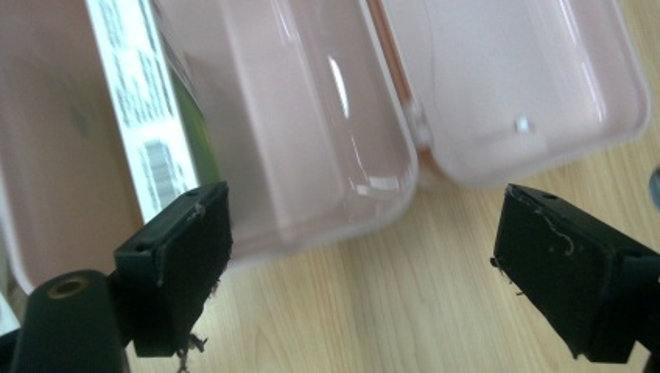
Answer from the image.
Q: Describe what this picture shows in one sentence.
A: A gripper with two black fingers is above an open pale pink plastic case on a light wooden surface, with a slim printed box lying in the case.
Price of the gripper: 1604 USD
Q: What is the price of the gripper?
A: The gripper's price is 1604 USD.
Q: What's the distance to the lid at [505, 86] from the camera position? Tell me briefly.
A: Approximately 29cm.
Q: Estimate how far from the lens the package at [140, 140] is. Answer in a sentence.
A: It's about 16cm away.
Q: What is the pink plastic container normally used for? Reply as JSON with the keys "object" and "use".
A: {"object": "pink plastic container", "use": "holding and storing small items"}
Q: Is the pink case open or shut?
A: The pink case is open.
